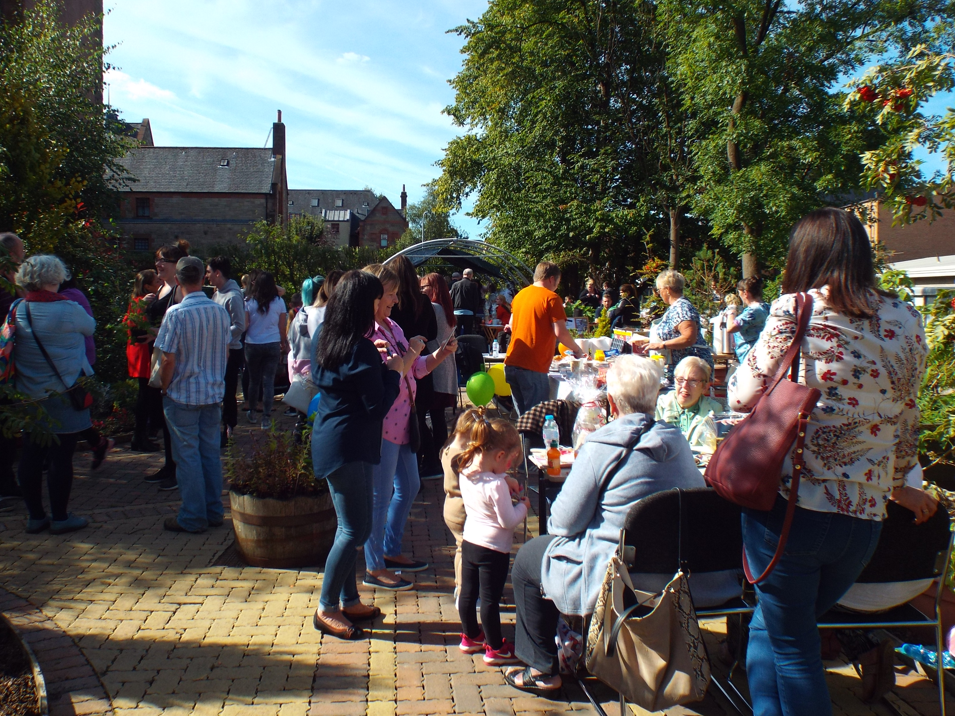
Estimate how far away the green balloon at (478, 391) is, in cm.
546.9
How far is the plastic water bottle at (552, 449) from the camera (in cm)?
433.6
